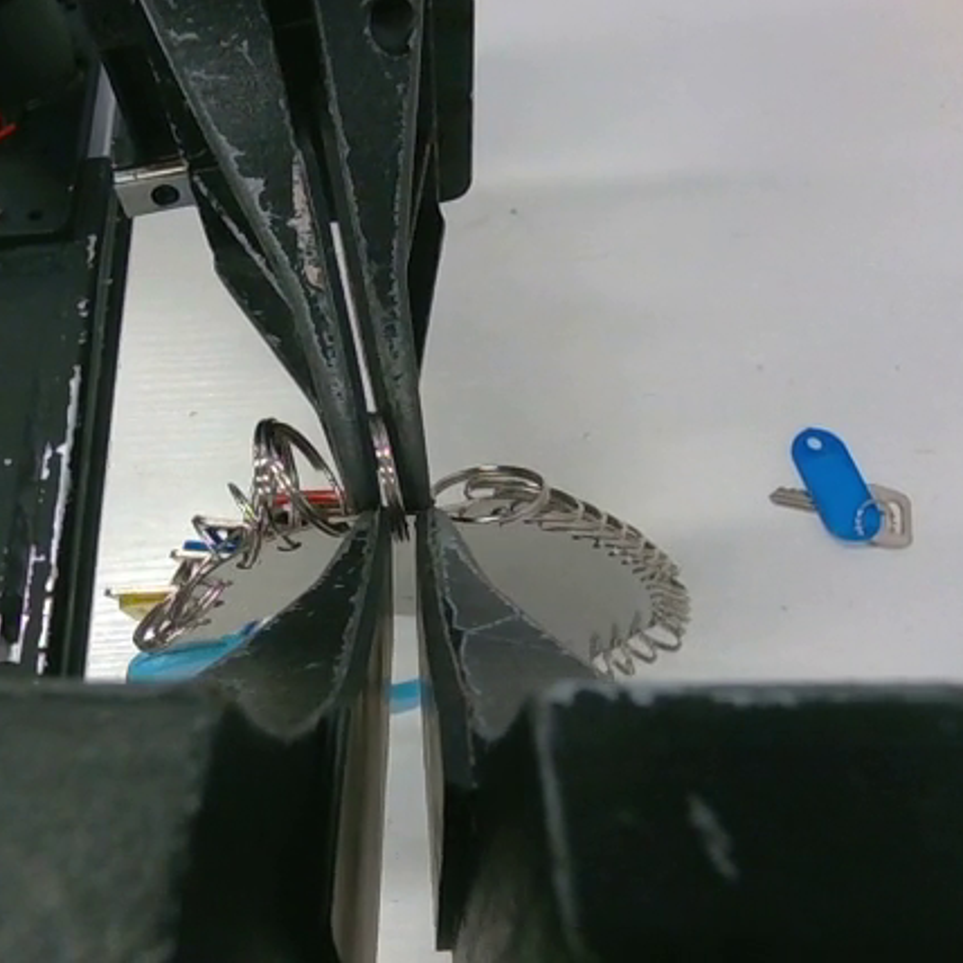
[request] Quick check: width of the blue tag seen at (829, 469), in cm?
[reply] About 2.2 centimeters.
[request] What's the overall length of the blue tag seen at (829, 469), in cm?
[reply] About 4.9 centimeters.
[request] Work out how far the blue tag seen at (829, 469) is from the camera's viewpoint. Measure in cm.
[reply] About 33.9 centimeters.
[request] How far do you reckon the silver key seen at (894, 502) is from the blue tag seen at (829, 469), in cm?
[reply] About 2.8 centimeters.
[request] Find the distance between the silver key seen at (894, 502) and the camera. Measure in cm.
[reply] About 33.6 centimeters.
